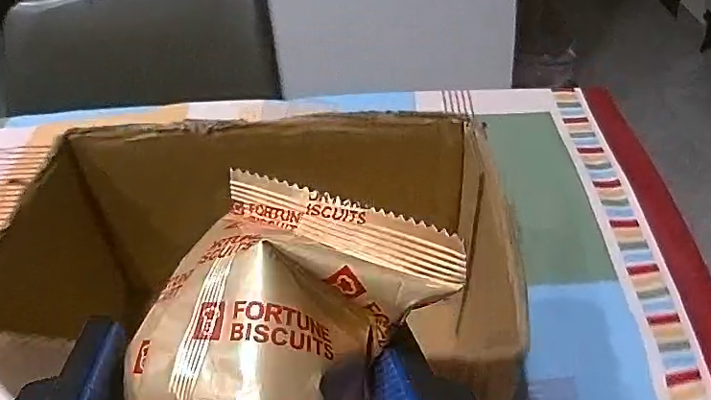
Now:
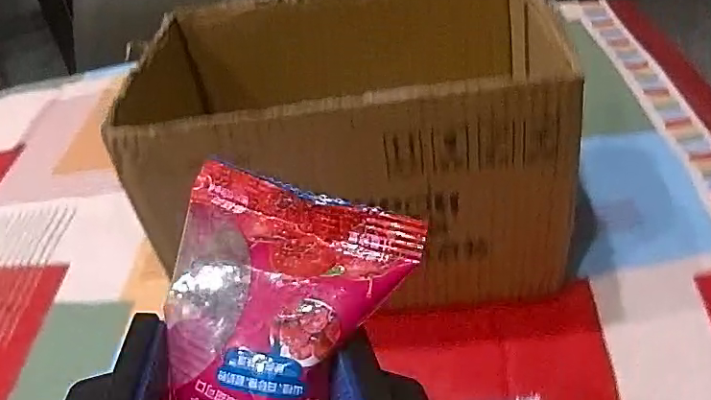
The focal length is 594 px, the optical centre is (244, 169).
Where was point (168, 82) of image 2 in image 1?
[59, 211]
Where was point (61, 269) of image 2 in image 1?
out of view
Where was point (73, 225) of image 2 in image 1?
out of view
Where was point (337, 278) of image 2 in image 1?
moved
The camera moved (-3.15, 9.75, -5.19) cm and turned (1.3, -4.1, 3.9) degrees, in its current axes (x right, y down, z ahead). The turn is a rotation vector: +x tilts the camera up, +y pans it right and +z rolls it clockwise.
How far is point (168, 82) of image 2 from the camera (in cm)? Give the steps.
Same point in image 1: (59, 211)
Lens distortion: too large to triangulate
Depth by eye ≈ 37.3 cm
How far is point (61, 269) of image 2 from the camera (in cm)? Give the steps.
Same point in image 1: out of view, so can't triangulate
Depth by eye ≈ 45.2 cm
